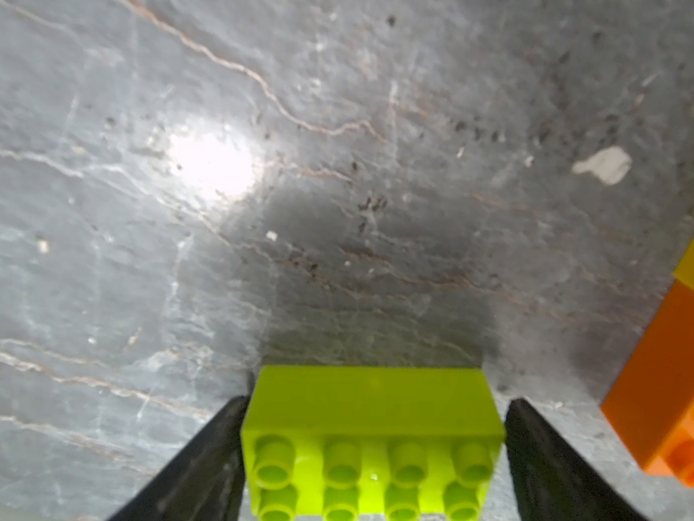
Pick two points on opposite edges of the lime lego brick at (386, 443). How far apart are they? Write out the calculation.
Actual size ~ 6.2 cm
Opposite edges: (243, 443), (501, 443)
Apparent size = 501 - 243 = 258 px
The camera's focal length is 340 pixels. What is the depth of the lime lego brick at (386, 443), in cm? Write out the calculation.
Depth = focal length * actual size / apparent size = 340 * 6.2 / 258 = 8.2 cm
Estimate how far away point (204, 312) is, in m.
0.086
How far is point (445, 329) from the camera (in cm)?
9.2
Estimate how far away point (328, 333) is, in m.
0.091
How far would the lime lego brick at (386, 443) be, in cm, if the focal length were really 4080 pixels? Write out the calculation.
Depth = focal length * actual size / apparent size = 4080 * 6.2 / 258 = 98.0 cm
